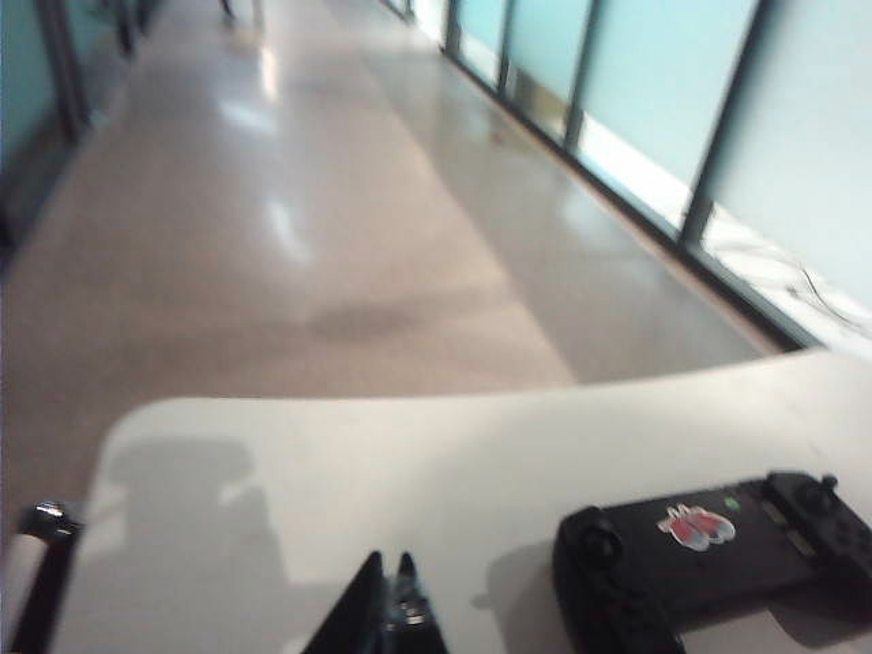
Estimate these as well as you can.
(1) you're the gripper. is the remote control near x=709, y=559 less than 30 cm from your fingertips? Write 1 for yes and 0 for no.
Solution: 0
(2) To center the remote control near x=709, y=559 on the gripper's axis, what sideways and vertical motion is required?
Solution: right 17.5 cm, then down 24.4 cm
